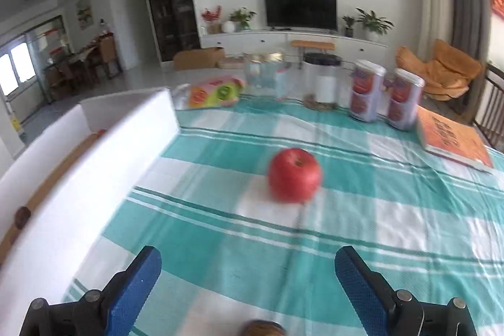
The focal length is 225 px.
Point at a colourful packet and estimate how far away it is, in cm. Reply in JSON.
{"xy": [215, 93], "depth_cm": 47.2}
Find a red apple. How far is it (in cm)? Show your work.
Position in the image: (294, 174)
Endpoints: (294, 147), (294, 203)
Span in pixels = 203 − 147 = 56 px
Physical span ≈ 6.6 cm
Distance from the camera = focal length × physical span / span in pixels = 225 × 6.6 / 56 = 26.5 cm
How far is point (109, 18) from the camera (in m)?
2.62
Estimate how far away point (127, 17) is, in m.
2.87
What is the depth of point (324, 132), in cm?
38.1
